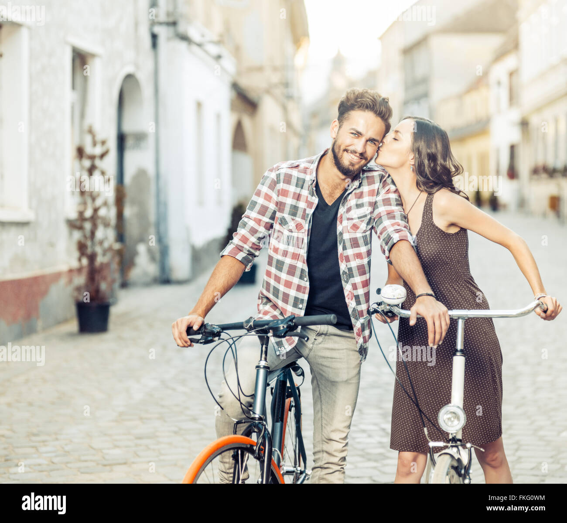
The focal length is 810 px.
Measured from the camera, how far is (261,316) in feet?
10.5

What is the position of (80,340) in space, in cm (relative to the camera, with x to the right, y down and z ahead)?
(-221, 87, 889)

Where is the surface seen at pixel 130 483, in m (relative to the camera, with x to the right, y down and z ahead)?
(-0.83, 1.21, 4.44)

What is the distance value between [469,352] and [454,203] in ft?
1.91

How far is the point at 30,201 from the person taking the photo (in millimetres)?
9219

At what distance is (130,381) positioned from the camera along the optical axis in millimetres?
6965

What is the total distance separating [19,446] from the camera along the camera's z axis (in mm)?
5133

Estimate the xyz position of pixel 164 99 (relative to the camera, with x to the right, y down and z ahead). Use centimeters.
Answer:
(-214, -290, 1462)

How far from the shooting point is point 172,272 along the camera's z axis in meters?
14.6

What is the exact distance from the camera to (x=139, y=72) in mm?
13656

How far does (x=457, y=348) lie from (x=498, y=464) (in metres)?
0.65

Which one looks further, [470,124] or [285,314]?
[470,124]

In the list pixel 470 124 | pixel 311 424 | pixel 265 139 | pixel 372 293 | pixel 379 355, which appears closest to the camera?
pixel 311 424

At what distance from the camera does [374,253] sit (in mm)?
22297

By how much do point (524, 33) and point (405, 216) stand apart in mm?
35924

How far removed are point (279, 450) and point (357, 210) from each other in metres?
1.02

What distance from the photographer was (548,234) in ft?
75.6

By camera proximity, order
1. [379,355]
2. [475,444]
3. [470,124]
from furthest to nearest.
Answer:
[470,124] → [379,355] → [475,444]

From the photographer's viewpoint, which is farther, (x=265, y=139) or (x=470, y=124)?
(x=470, y=124)

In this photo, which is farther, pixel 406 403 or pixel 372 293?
pixel 372 293

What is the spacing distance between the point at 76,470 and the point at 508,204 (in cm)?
3804

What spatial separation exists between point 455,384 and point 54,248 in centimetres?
778

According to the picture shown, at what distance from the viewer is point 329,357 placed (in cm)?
326
